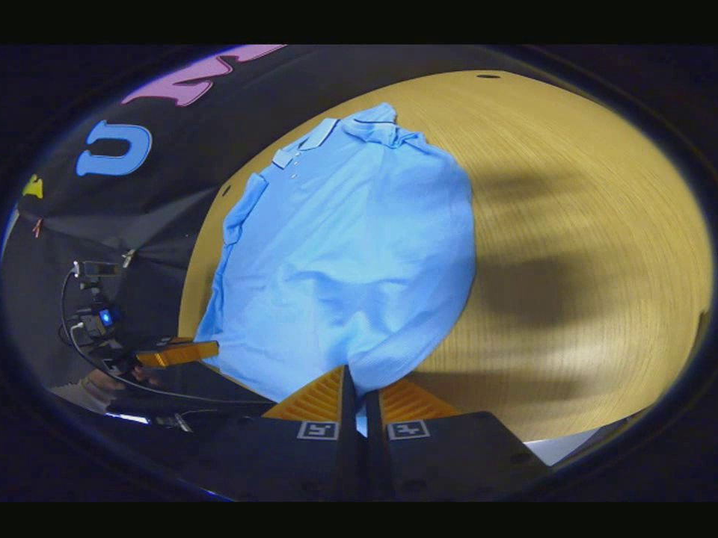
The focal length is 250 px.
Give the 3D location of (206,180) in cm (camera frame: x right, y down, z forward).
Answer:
(-54.6, -36.6, 67.6)

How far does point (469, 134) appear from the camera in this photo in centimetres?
18.5

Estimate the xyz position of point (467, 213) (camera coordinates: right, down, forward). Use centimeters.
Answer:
(8.0, -4.7, 16.1)

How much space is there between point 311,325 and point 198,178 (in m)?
0.812

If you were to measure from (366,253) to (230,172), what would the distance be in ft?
2.574

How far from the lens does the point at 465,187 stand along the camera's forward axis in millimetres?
168

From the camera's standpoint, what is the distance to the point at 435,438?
0.057m

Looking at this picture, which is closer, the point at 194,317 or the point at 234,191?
the point at 194,317

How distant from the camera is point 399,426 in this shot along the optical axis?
0.067 meters

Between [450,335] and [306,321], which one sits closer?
[450,335]

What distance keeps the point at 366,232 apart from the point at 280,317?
0.124 meters

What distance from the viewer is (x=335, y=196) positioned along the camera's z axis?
25.1 cm

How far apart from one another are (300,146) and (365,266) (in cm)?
35.6

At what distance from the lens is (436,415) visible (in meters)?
0.079

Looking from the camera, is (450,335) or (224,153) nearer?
(450,335)

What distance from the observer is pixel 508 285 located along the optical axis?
0.420 ft

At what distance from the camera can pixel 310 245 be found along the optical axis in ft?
0.781

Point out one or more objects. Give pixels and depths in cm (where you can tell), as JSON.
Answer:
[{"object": "shirt", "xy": [339, 253], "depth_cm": 20.9}, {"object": "cable", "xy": [79, 350]}]
